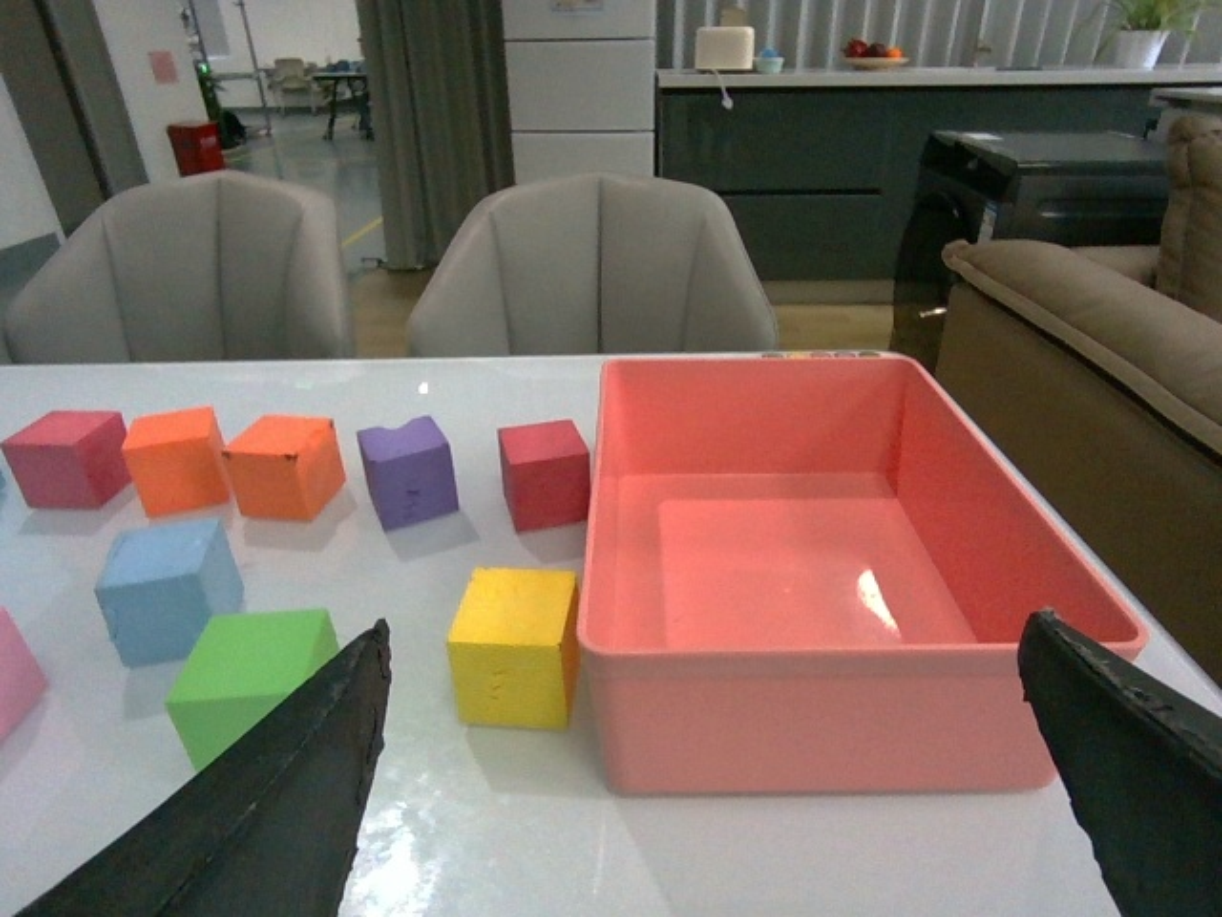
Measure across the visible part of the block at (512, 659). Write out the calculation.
Actual span: about 8.3 cm
Opposite edges: (510, 725), (515, 571)
Apparent span = sqrt((515 - 510)^2 + (725 - 571)^2) = 154 px
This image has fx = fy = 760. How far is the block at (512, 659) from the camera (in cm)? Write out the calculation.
Depth = focal length * actual span / apparent span = 760 * 8.3 / 154 = 41.0 cm
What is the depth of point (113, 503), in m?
0.62
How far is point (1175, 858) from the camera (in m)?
0.07
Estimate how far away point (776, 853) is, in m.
0.35
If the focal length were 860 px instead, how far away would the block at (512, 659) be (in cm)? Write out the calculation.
Depth = focal length * actual span / apparent span = 860 * 8.3 / 154 = 46.4 cm
